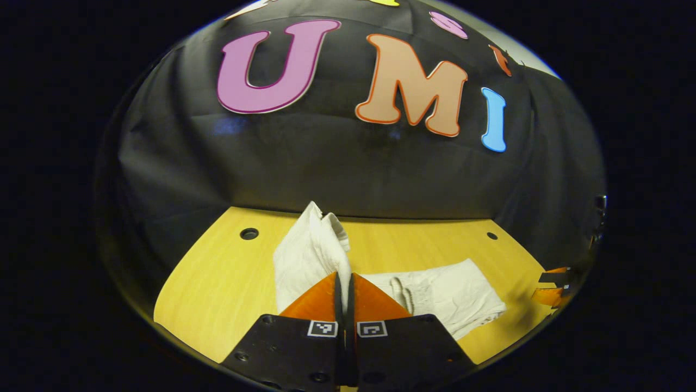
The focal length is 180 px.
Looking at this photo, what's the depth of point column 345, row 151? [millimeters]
421 millimeters
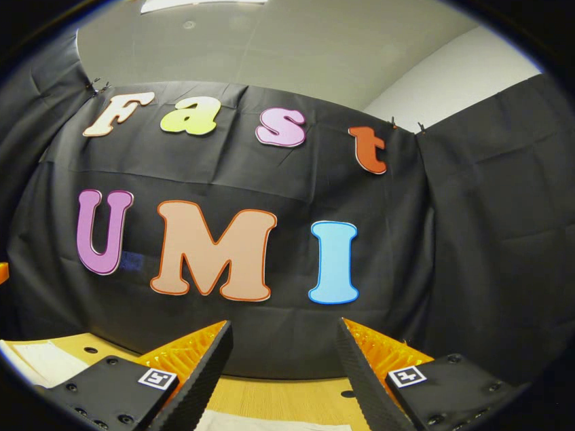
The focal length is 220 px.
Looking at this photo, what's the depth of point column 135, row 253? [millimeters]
491 millimeters
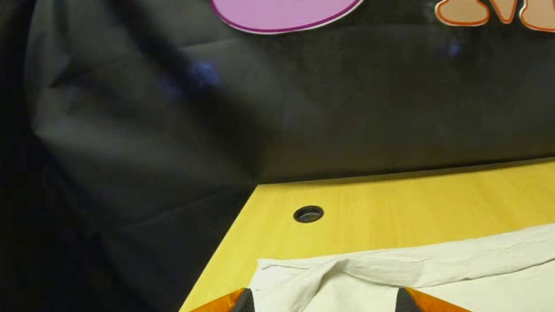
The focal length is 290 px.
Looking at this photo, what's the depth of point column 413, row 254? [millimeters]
312 millimeters
